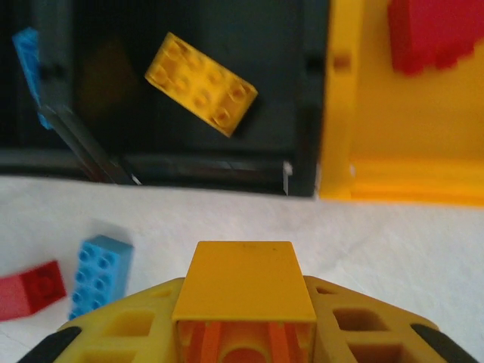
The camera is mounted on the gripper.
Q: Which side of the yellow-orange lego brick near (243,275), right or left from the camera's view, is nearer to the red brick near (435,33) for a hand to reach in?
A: right
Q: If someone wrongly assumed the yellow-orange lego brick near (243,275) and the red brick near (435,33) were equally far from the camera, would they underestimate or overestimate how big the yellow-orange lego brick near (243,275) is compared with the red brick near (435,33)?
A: overestimate
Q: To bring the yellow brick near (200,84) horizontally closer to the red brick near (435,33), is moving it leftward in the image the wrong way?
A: yes
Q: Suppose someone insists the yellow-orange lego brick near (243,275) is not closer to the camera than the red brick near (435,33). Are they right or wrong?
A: wrong
